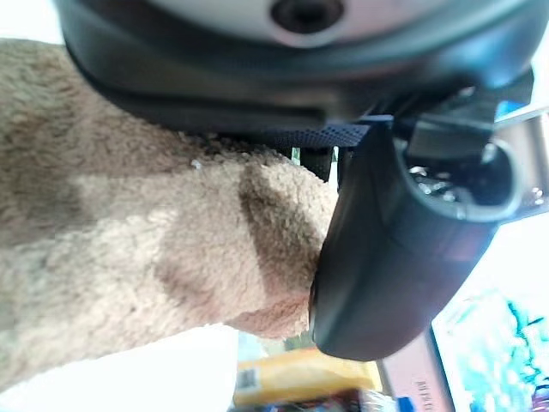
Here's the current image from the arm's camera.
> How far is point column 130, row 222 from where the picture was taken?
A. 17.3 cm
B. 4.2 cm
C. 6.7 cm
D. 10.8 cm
C
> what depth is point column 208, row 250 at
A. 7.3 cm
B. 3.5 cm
A
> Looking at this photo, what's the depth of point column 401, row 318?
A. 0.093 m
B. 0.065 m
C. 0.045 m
B
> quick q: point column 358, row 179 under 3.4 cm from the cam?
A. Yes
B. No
B
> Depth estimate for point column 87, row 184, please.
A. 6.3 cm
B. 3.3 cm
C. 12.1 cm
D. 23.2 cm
A
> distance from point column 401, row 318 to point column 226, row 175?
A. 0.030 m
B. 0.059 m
B
